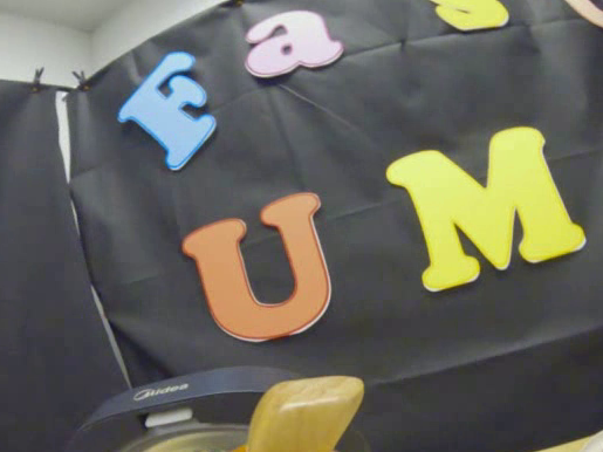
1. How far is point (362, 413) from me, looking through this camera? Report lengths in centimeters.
~67.4 centimeters
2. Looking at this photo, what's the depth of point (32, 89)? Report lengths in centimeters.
~89.4 centimeters
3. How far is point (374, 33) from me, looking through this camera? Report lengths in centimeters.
~79.6 centimeters
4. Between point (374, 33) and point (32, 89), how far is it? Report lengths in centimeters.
~100.1 centimeters
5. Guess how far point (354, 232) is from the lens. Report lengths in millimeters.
~764 millimeters
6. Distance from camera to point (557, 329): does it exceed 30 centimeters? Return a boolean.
true
